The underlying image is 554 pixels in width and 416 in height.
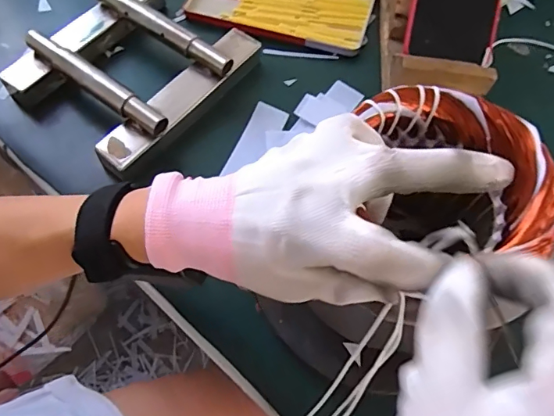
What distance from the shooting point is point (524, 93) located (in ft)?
1.60

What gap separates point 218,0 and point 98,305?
0.56m

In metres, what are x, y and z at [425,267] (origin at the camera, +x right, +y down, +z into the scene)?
(0.060, 0.024, 0.199)

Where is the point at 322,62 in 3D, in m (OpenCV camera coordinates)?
(0.047, -0.154, 0.500)

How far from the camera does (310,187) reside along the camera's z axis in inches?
8.98

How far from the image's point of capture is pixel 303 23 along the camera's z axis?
1.710 feet

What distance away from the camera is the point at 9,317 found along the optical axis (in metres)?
0.79

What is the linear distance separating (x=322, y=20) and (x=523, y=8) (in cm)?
22.4

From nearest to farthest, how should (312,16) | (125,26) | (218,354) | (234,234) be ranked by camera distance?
(234,234), (218,354), (125,26), (312,16)

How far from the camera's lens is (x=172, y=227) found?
248mm

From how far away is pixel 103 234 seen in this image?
26.0cm

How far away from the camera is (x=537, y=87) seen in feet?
1.62

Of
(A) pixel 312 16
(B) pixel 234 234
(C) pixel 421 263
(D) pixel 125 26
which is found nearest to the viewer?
(C) pixel 421 263

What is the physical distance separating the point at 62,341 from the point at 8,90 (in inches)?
19.96

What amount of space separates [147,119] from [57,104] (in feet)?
0.41

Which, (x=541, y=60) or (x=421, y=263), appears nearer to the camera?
(x=421, y=263)

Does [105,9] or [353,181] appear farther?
[105,9]

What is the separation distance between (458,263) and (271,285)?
94 millimetres

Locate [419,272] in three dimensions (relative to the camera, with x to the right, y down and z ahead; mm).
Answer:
(58, 26, 199)

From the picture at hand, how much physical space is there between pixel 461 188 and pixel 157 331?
0.95m

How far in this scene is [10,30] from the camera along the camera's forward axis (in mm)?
491

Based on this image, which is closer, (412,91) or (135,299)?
(412,91)

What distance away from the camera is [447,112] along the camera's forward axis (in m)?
0.29
